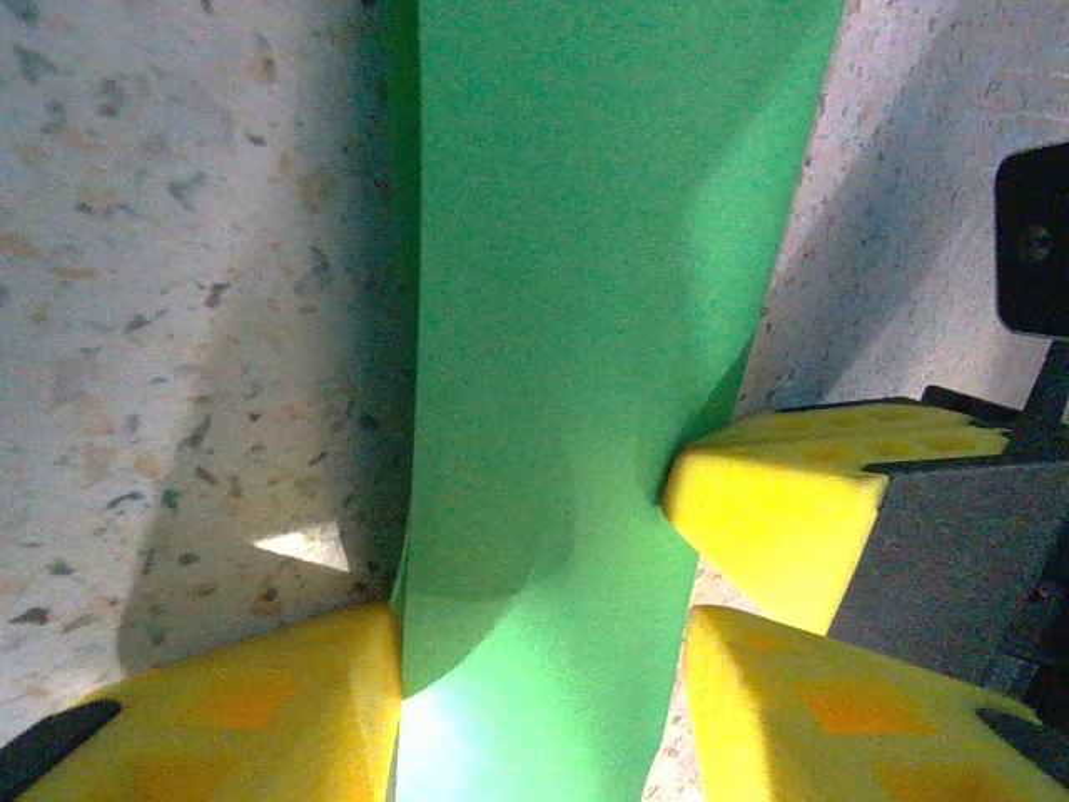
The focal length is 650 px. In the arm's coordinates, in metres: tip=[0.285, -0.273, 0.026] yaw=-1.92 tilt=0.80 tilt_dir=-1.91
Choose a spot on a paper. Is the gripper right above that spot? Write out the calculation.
Paper: pixel (585, 301)
Going straight down, the gripper lands at: (454, 571)
Offset right in the image ≈ 0.026 m
Offset up in the image ≈ 0.040 m
Image right, in the arm's axes = (cos(yaw), sin(yaw)) = (cos(-1.92), sin(-1.92)) = (-0.342, -0.940)
Image up, in the arm's axes = (-sin(yaw), cos(yaw)) = (0.940, -0.342)
Move = offset right · image right + offset up · image up = 0.026 · (-0.342, -0.940) + 0.040 · (0.940, -0.342) = (0.029, -0.038) m
New position = tip + move = (0.285, -0.273) + (0.029, -0.038) = (0.314, -0.311) m
Length of the move = √(0.029² + (-0.038)²) = 0.048 m
Lined up (within 0.02 m)? 0.048 ≥ 0.02, so no
